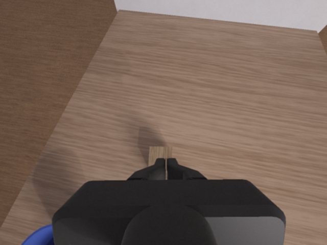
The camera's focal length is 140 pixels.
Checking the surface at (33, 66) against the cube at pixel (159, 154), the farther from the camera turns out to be the surface at (33, 66).
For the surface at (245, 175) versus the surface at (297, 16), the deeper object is the surface at (297, 16).
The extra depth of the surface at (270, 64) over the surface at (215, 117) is 77 millimetres.
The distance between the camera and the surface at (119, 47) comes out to 488 millimetres.
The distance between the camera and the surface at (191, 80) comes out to 427 millimetres.
